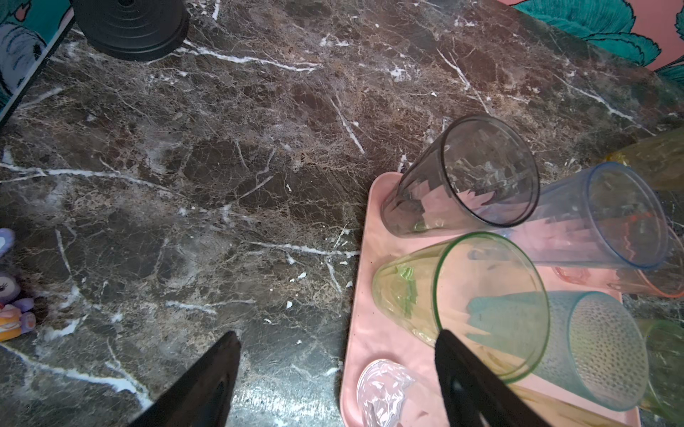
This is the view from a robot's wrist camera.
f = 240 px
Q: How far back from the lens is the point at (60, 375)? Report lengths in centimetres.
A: around 20.6 centimetres
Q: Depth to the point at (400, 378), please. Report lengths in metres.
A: around 0.257 metres
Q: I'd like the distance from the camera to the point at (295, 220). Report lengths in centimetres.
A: around 28.0 centimetres
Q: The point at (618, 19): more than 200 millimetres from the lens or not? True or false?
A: true
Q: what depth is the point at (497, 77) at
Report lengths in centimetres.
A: around 40.9 centimetres
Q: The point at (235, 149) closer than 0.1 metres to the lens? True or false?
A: false
